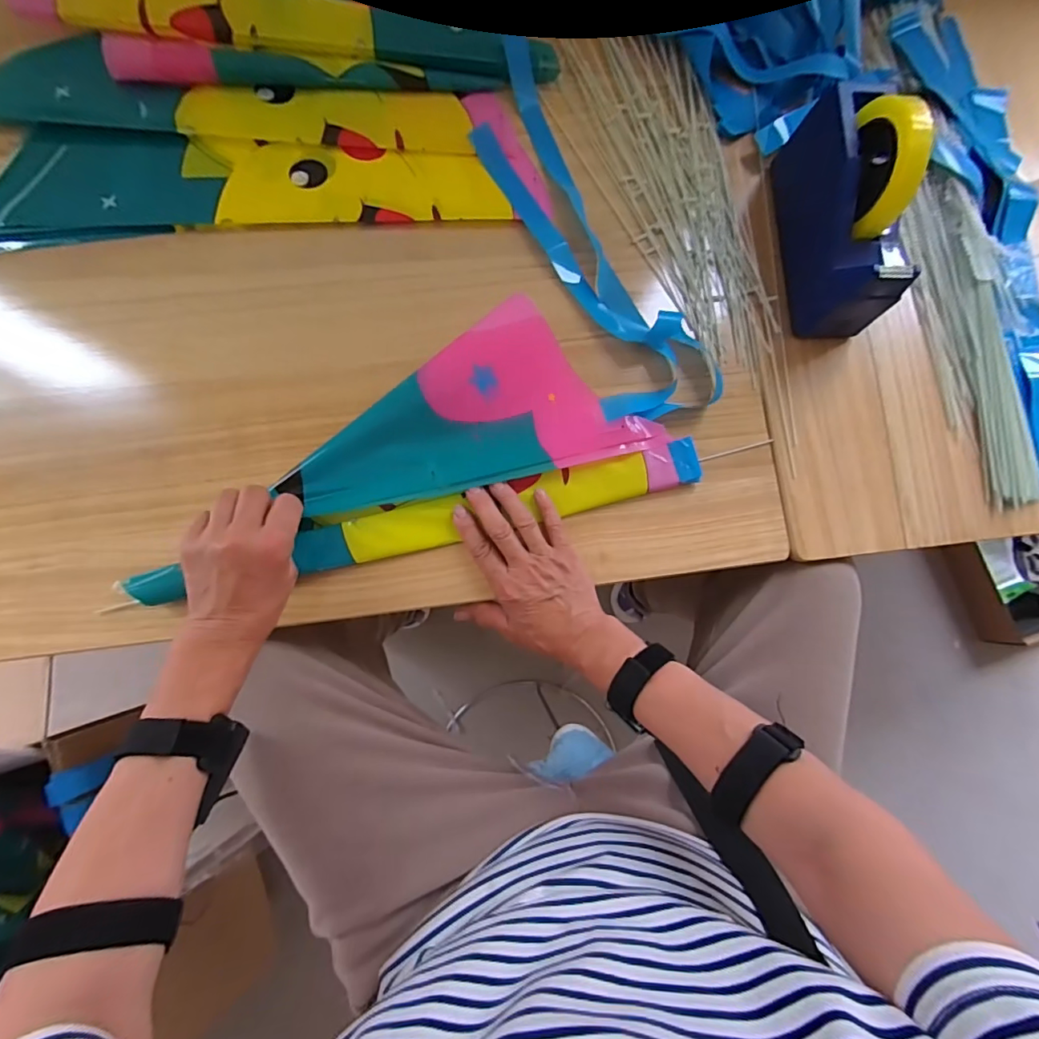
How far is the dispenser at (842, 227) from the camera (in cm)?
46.4
